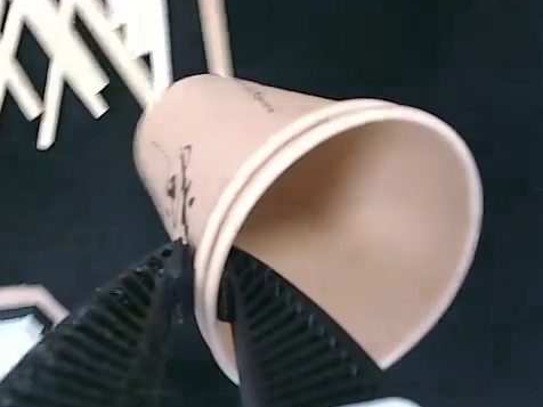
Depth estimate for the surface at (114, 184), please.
0.23m.
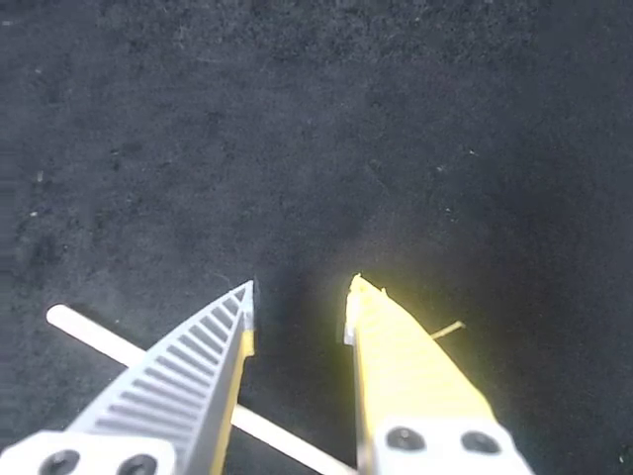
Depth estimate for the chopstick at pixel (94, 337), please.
0.15m.
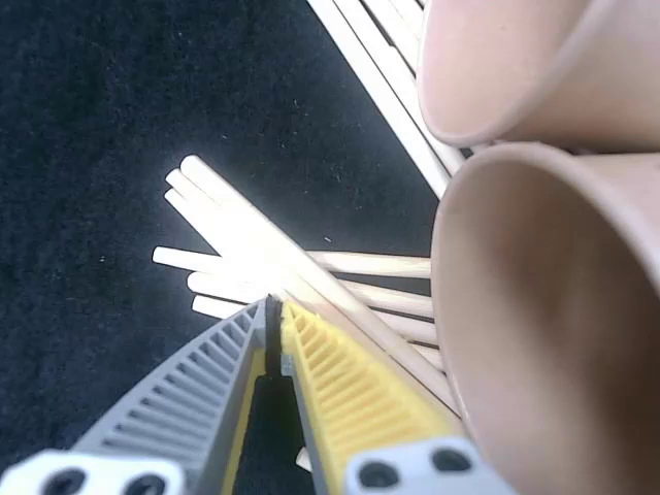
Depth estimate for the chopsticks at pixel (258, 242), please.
0.15m.
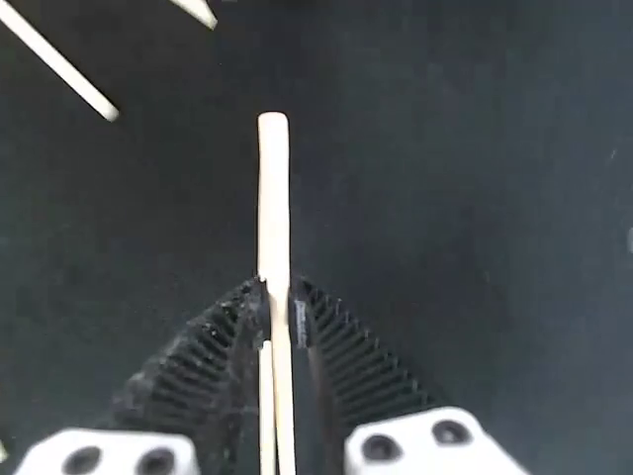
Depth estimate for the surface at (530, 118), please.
0.22m.
